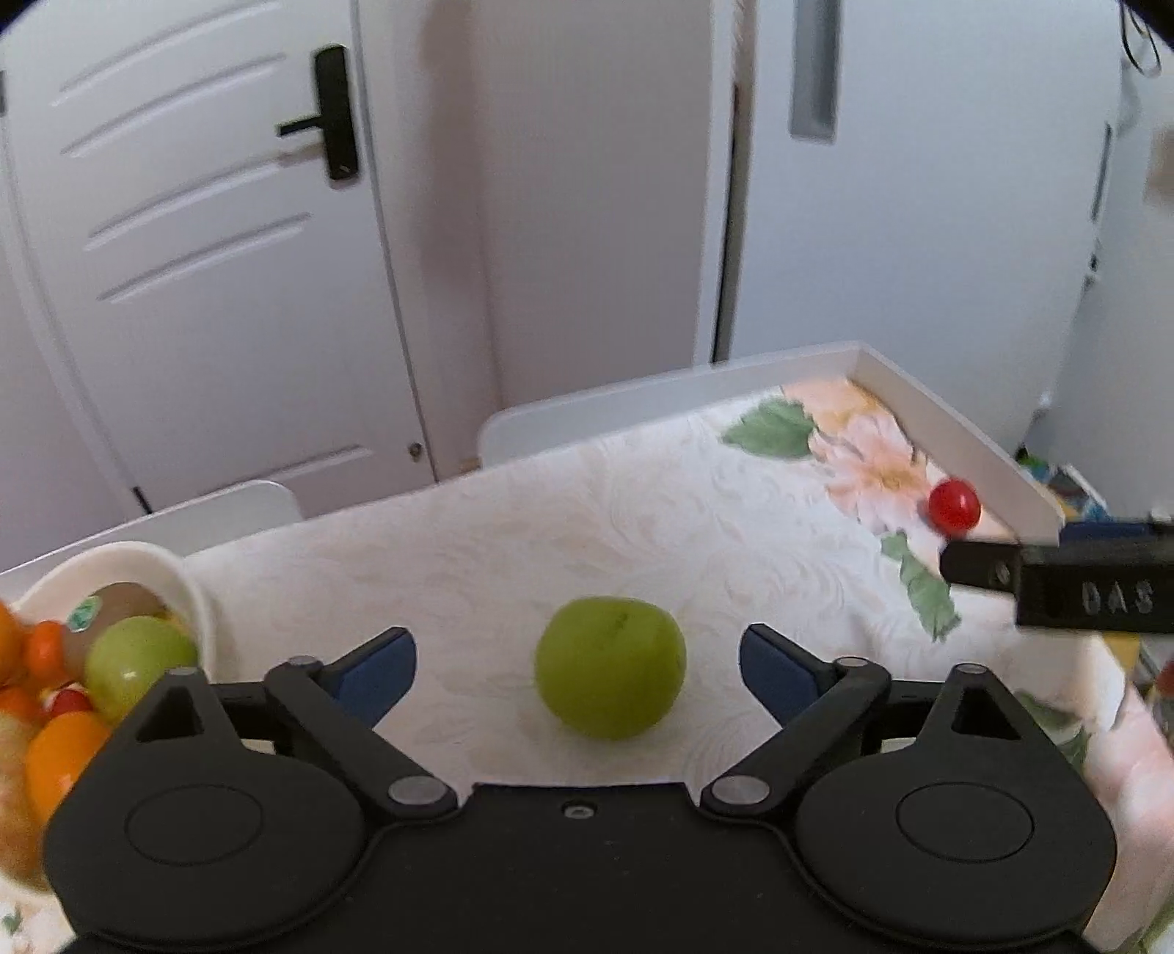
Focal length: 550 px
Which item is narrower across in real life, the red fruit at (952, 508) or the green apple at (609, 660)?

red fruit

Which direction, right or left, gets the green apple over to the red fruit at (952, 508)?

right

To be placed on the green apple, does the red fruit at (952, 508) have to go down or up in the frame?

down

Moving the red fruit at (952, 508) so it sits at the green apple: farther from the camera, or closer to the camera?

closer

